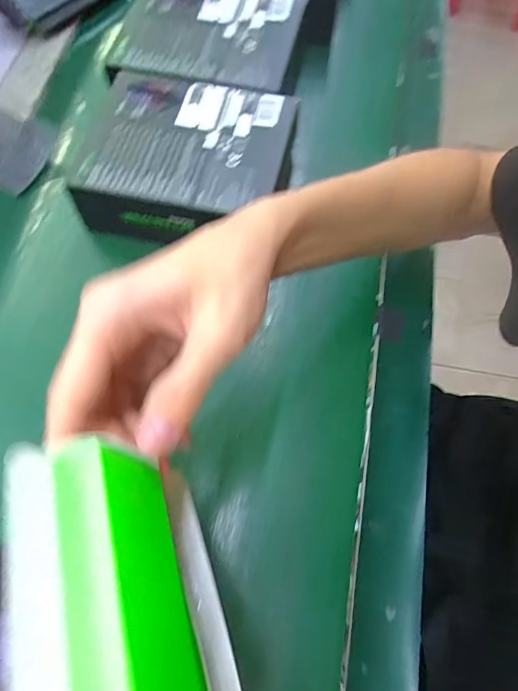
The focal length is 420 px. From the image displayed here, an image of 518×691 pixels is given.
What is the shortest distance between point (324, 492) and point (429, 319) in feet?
0.613

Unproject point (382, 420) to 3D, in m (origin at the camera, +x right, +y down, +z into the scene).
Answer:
(0.105, 0.066, 0.354)

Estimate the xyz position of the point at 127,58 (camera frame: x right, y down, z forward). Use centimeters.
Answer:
(-13.1, -27.8, 46.7)

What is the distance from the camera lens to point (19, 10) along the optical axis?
542mm

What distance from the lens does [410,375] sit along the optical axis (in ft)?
1.249

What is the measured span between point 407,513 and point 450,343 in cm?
93.0

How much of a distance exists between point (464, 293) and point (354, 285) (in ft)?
2.617

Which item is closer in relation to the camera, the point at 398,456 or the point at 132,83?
the point at 398,456

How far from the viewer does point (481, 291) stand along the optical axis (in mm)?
1096

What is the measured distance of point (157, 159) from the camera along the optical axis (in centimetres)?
40.4

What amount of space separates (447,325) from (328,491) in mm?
906

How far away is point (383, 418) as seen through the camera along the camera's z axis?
1.164ft

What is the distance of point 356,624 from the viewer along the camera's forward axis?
0.932ft

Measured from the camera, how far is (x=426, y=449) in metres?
0.342

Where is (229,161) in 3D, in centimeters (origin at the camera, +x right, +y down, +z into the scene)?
(-2.7, -16.1, 41.0)

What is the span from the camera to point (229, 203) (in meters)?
0.391

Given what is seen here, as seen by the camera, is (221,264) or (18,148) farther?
(18,148)

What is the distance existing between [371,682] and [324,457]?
0.550ft

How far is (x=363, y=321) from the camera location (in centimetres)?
41.1

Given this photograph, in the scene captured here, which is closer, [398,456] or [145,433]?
[145,433]

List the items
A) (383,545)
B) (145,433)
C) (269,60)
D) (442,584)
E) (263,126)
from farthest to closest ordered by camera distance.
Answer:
(269,60), (263,126), (442,584), (383,545), (145,433)

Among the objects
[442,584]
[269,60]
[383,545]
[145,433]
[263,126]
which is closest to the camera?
[145,433]

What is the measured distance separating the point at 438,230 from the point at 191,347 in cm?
25.6
